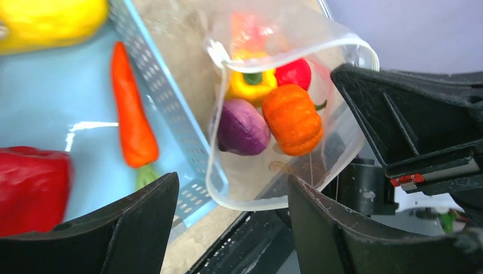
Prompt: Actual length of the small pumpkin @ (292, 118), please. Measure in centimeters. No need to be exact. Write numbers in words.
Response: Eight centimetres

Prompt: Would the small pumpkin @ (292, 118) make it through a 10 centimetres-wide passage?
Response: Yes

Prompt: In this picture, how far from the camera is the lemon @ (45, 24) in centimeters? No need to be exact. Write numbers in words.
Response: Twenty-two centimetres

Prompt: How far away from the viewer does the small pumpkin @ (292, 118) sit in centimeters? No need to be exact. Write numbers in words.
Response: Twenty-six centimetres

